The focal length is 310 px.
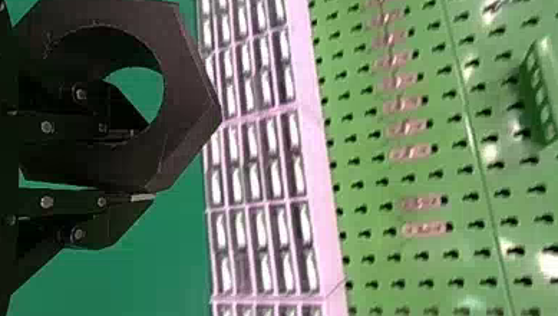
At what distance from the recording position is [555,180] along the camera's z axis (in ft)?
1.674

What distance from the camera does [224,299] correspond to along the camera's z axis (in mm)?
562

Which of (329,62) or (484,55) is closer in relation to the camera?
(484,55)

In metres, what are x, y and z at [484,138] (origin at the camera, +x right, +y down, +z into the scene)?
(0.375, -0.035, 0.564)

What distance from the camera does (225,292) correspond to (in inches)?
22.41

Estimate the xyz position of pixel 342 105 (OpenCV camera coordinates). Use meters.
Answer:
(0.139, -0.115, 0.687)

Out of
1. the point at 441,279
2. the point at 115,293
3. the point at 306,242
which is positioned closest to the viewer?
the point at 115,293

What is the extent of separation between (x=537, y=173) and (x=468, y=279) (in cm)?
21.7

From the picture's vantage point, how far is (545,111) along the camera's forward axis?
49.5cm

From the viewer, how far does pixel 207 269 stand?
1.922 ft

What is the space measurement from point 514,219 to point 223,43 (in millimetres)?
643

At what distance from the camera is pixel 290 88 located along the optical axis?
0.570 m

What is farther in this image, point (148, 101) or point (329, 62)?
point (329, 62)

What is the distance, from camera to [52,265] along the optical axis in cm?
34.5

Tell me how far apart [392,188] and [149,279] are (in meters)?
0.465

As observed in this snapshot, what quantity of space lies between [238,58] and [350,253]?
461 millimetres

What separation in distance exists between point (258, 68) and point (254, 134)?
0.133 m

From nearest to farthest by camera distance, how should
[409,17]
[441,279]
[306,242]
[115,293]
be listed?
[115,293]
[306,242]
[441,279]
[409,17]

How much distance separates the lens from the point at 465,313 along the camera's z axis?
0.539m

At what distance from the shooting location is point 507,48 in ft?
1.869

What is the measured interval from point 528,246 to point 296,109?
0.455 metres

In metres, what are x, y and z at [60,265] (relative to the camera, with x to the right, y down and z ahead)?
(-0.253, 0.124, 0.353)

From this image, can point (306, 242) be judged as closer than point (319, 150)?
Yes
